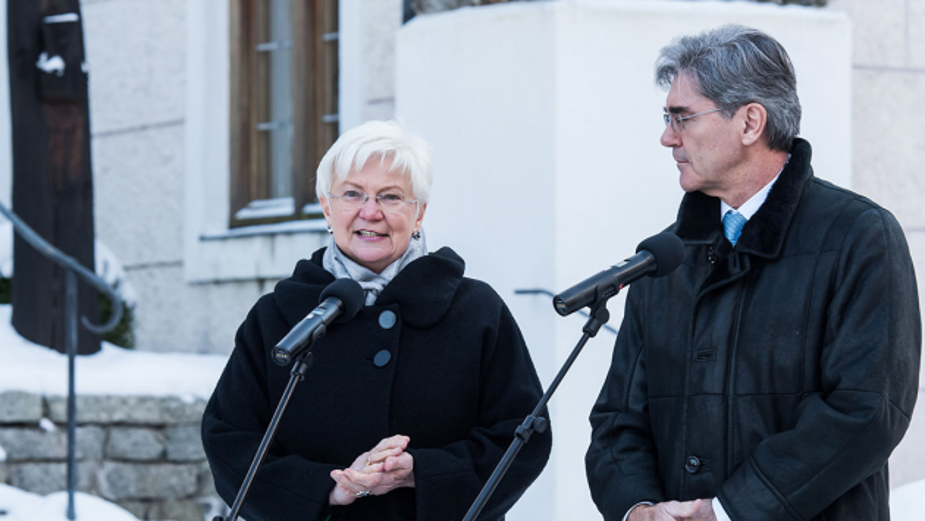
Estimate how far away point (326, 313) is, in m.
5.809
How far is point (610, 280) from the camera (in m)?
5.547
